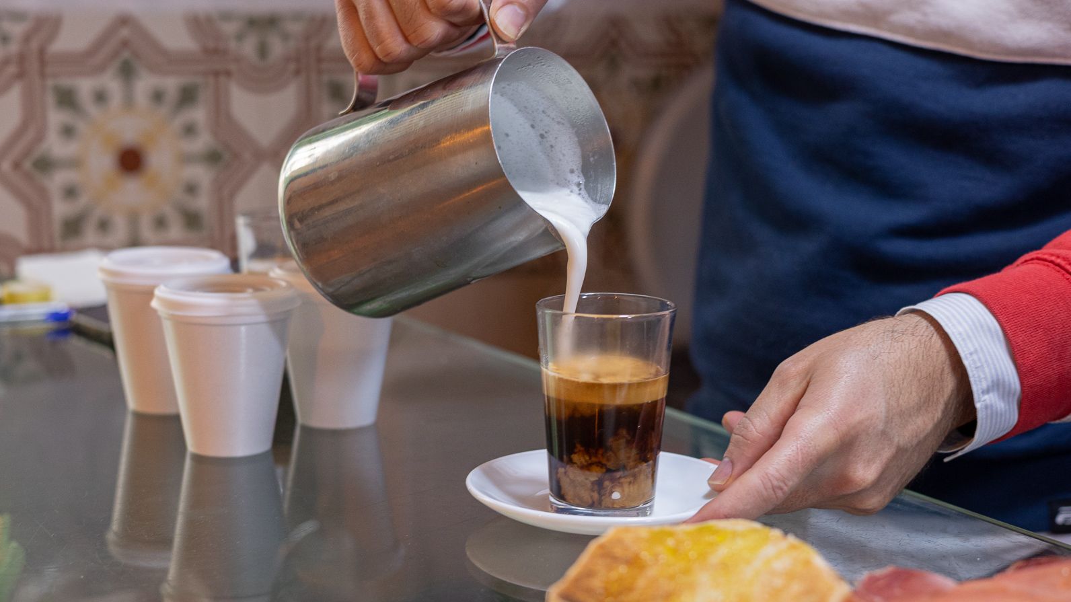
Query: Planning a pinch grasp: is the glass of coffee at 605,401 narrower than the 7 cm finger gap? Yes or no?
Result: yes
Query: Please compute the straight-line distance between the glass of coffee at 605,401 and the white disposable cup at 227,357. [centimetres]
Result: ~21 cm
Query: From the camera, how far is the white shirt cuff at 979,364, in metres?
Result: ~0.86 m
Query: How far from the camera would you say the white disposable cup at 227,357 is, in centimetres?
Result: ~93 cm
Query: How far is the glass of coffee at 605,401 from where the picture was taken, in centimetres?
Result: ~83 cm
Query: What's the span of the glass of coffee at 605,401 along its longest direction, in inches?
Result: ~4 in
